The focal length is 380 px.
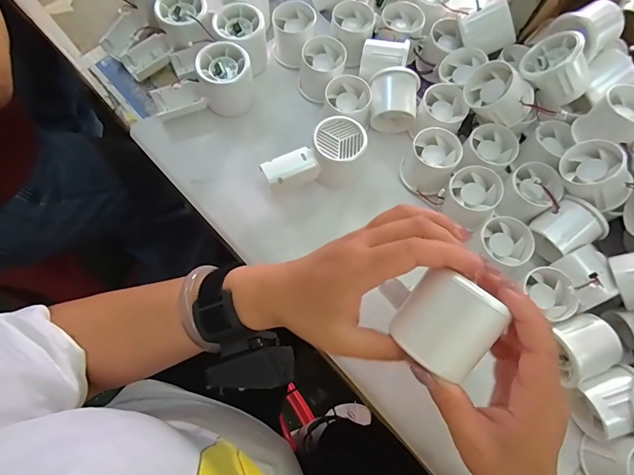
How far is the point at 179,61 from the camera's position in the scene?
45.8 cm

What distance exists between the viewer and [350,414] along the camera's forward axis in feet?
2.827

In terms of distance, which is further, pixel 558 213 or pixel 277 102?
pixel 277 102

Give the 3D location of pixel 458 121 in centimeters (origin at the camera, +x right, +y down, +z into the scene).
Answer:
(15.5, -12.6, 41.6)

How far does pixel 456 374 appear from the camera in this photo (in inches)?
9.35

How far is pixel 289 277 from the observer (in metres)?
0.268

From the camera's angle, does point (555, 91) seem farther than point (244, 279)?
Yes

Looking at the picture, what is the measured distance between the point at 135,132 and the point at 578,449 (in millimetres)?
557

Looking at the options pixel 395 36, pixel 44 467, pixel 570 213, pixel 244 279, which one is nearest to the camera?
pixel 44 467

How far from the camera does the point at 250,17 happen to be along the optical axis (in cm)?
44.3

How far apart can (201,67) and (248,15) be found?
92 millimetres

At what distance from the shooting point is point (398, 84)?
426mm

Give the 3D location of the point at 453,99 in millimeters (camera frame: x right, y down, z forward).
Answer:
(153, -155, 427)

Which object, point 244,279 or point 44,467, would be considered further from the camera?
point 244,279

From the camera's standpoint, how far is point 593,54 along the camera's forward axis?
39.8cm

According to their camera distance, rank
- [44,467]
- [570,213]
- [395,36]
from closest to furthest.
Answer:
[44,467] < [570,213] < [395,36]

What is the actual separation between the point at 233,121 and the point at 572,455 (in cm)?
48.8

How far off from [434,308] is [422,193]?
0.684 ft

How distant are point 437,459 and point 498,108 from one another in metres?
0.341

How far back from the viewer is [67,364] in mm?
286

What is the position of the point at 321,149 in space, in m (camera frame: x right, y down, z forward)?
(0.005, -0.089, 0.387)

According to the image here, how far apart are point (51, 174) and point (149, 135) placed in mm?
275

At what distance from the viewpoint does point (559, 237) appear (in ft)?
1.233
